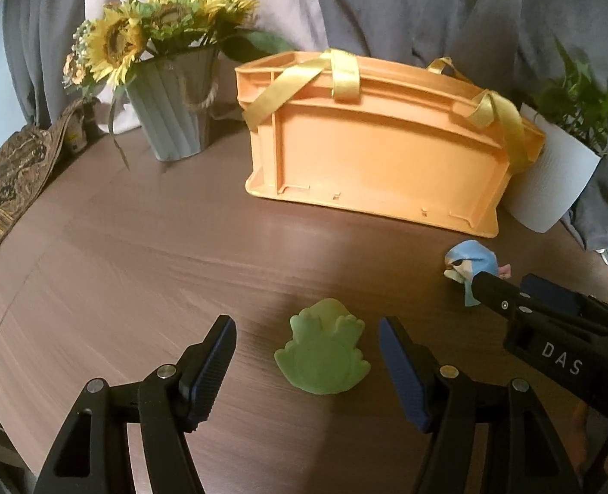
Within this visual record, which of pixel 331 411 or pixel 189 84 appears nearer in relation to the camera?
pixel 331 411

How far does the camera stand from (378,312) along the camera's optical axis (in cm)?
19.4

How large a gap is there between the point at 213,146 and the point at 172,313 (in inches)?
11.55

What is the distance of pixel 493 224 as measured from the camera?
23.8cm

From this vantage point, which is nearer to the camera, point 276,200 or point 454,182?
point 454,182

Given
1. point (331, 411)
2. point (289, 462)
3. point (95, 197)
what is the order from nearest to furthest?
1. point (289, 462)
2. point (331, 411)
3. point (95, 197)

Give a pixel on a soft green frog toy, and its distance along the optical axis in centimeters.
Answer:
(322, 355), 14.1 centimeters

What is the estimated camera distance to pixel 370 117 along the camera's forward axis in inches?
7.76

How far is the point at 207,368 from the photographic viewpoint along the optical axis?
0.076 m

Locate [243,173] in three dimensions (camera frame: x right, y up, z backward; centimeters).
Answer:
(-7.8, 9.5, -32.5)

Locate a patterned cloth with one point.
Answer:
(5, 187)

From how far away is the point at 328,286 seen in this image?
211mm

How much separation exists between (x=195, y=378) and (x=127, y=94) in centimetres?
36.1

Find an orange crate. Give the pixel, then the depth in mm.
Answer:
[375, 149], 220 mm

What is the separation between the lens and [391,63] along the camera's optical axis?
0.919 ft

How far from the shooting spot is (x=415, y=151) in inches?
8.29

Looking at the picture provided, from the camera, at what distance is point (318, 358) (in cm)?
14.1

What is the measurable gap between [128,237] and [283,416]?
23.7 centimetres

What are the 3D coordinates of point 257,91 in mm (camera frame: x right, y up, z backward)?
(-39, 128, -190)

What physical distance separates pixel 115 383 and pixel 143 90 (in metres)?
0.326
